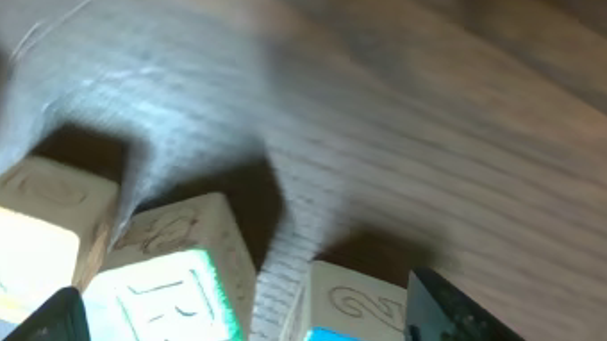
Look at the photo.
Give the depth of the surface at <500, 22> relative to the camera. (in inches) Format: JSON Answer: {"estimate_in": 5.6}
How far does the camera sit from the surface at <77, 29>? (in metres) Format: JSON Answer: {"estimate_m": 0.142}
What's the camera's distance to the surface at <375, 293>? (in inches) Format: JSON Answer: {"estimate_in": 6.3}
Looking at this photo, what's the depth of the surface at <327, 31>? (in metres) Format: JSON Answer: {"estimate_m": 0.143}
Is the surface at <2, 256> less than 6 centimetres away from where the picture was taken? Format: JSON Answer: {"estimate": false}
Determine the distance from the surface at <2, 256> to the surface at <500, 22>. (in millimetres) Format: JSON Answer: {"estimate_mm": 132}
